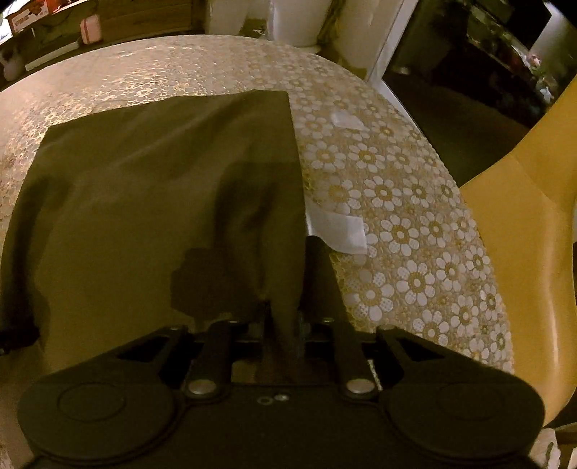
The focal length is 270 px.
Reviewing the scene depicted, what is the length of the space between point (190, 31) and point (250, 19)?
34.8cm

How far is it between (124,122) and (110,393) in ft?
0.808

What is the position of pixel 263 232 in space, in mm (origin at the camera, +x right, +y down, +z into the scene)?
(-16, -11, 175)

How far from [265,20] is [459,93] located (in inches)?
54.75

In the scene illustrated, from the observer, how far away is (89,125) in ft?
0.637

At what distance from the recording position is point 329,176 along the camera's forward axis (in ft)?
0.799

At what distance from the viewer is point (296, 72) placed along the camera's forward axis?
0.328 m

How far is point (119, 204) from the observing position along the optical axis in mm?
163

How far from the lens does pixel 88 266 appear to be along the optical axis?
0.470ft

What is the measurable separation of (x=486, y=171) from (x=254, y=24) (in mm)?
1504

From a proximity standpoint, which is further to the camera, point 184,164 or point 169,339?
point 184,164

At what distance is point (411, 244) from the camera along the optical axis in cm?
22.8

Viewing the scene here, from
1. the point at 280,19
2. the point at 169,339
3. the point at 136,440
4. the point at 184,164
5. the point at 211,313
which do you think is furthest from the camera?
the point at 280,19

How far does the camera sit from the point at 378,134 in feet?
0.955

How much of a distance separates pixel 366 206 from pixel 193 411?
222mm

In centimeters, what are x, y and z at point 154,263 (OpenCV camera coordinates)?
(-8.3, 0.9, 15.3)

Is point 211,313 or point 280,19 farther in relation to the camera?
point 280,19

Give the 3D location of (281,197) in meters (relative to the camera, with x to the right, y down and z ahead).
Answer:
(-0.004, -0.036, 0.187)

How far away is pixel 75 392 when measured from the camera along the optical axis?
0.143 feet

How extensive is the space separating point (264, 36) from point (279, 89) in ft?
4.586

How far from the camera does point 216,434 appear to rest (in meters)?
0.043

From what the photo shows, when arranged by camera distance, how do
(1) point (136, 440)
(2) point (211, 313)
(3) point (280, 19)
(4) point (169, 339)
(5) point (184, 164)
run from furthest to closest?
(3) point (280, 19) > (5) point (184, 164) > (2) point (211, 313) > (4) point (169, 339) > (1) point (136, 440)

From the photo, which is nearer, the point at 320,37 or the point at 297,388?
the point at 297,388
